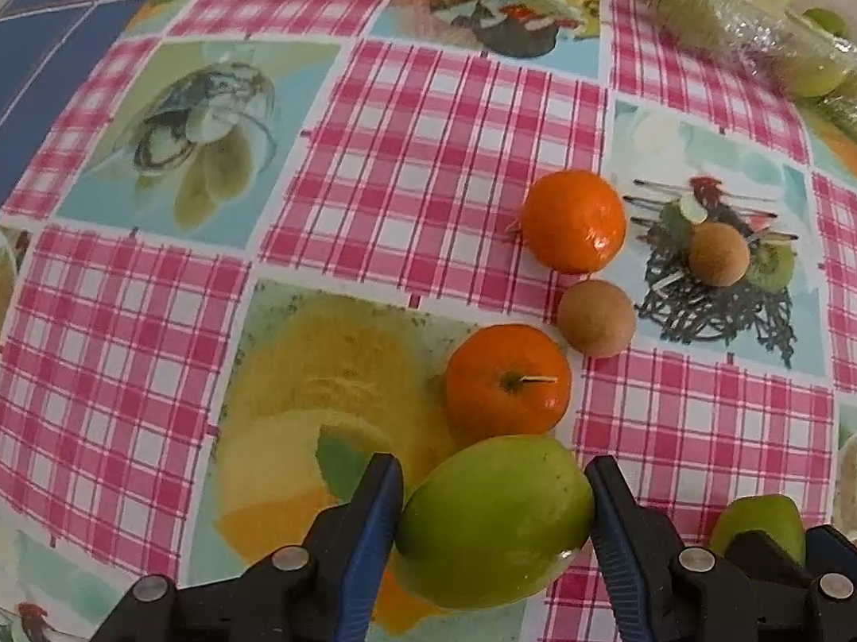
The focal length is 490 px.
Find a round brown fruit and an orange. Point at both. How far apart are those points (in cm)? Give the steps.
Round brown fruit: pixel (595, 313), depth ~ 15.3 cm
Orange: pixel (573, 213), depth ~ 15.2 cm
Difference across the image ~ 3.3 cm
Depth difference = 15.3 - 15.2 = 0.1 cm
Distance = sqrt(difference across the image**2 + depth difference**2) = sqrt(3.3**2 + 0.1**2) = 3.3 cm
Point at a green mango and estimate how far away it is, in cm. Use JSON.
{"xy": [498, 521], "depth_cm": 9.8}
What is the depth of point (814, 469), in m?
0.17
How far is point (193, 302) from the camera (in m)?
0.16
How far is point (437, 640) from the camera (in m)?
0.14
